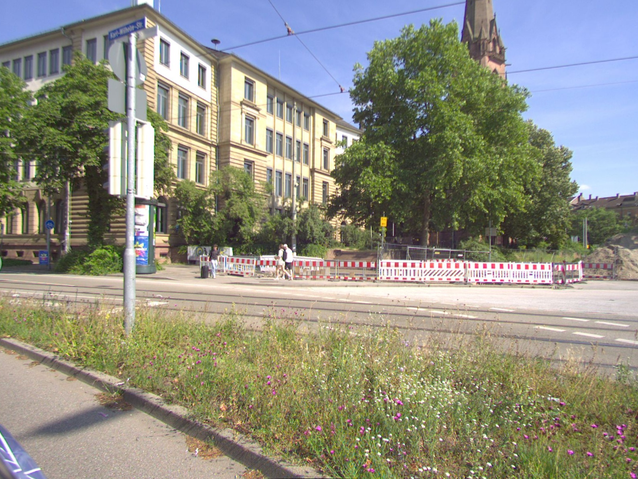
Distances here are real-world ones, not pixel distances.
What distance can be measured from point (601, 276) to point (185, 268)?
1083 inches

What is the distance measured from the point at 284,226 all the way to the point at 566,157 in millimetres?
30828

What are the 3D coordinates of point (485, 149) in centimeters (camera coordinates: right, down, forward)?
(1505, -787, 3611)

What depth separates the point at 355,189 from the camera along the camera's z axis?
31.6 m

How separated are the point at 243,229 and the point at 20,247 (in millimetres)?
21573

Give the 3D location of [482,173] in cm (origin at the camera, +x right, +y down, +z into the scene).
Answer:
(1309, -511, 3206)

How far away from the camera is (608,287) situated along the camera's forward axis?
61.8 ft

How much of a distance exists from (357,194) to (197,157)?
16.2m

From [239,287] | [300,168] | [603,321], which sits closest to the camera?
[603,321]

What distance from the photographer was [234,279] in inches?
882

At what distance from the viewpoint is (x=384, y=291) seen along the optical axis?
1591 centimetres

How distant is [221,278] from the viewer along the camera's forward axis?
2272 centimetres

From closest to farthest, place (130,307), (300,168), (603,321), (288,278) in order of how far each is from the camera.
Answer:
(603,321)
(130,307)
(288,278)
(300,168)

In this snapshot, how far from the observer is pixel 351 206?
3566cm

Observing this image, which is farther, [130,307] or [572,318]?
[130,307]

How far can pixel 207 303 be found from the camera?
10834 mm

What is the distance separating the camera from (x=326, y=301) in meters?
11.6

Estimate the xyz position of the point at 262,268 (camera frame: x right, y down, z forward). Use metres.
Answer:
(-3.67, 1.79, 25.64)

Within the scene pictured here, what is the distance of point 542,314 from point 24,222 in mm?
42050

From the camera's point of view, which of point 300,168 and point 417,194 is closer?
point 417,194

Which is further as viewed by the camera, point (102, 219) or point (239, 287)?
point (102, 219)

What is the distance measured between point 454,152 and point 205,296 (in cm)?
2171

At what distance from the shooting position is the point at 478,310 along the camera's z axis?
10201 millimetres
